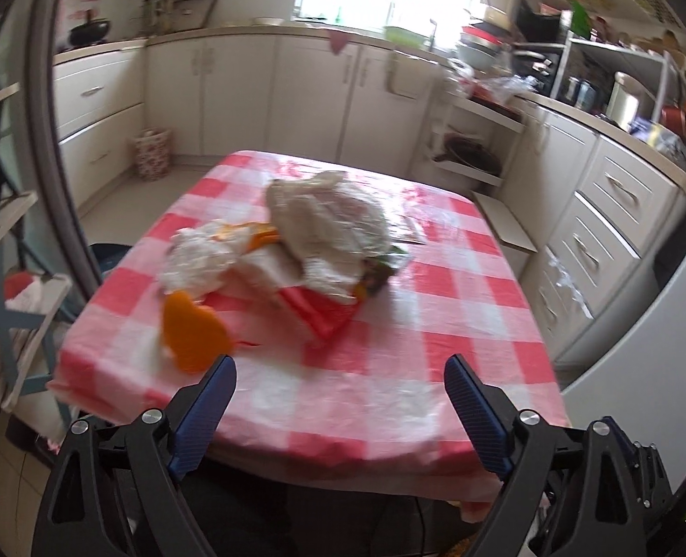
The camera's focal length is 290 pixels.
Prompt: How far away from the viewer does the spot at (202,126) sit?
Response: 1192 mm.

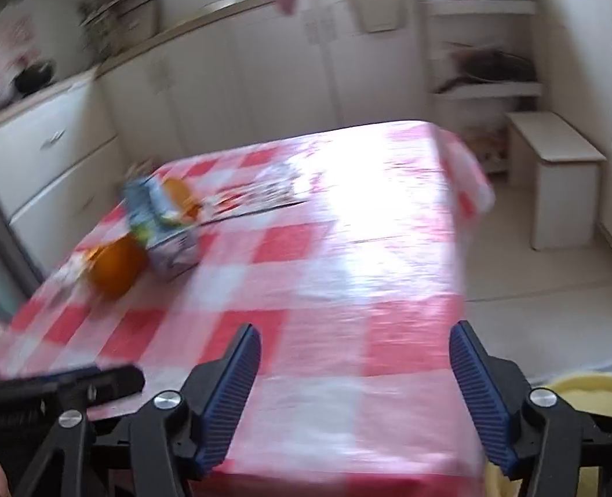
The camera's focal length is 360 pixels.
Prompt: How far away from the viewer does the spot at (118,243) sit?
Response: 340 mm.

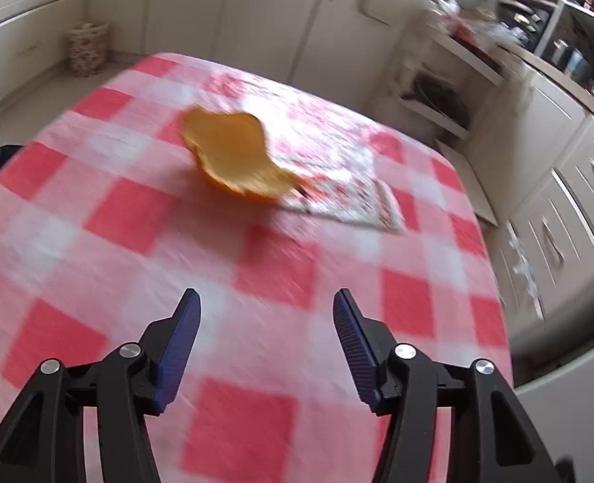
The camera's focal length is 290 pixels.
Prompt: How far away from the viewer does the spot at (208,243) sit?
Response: 183 mm.

